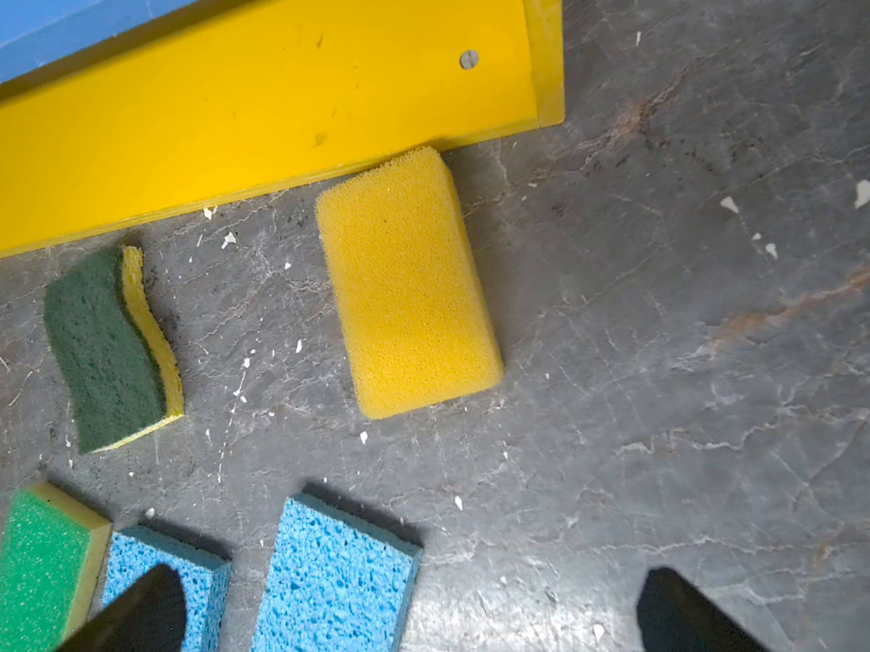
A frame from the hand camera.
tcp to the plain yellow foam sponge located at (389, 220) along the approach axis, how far 16.8 cm
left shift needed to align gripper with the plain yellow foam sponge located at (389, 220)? yep
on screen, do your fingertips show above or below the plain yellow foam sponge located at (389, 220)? below
